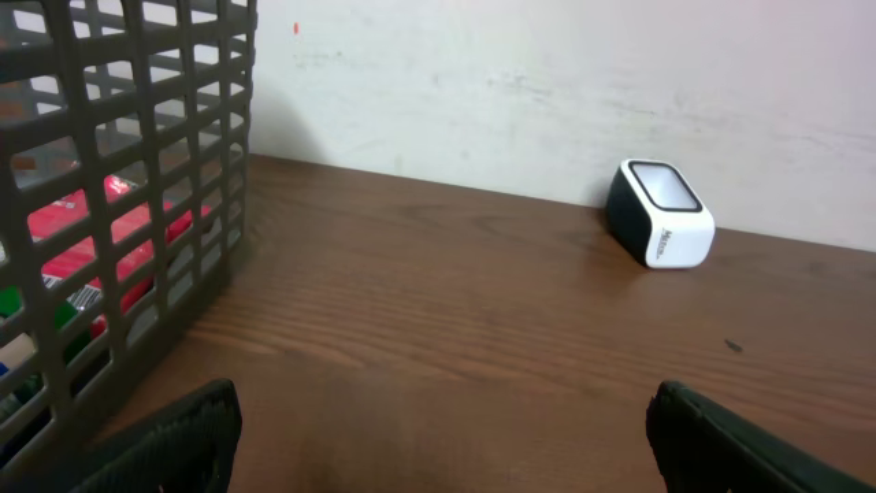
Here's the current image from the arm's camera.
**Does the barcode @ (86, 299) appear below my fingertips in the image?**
no

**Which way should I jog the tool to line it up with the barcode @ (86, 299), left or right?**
left

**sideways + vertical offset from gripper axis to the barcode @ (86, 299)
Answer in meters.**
0.170 left; 0.043 down

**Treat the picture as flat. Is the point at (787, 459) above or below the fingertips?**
below

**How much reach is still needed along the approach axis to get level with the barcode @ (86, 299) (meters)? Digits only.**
0.108

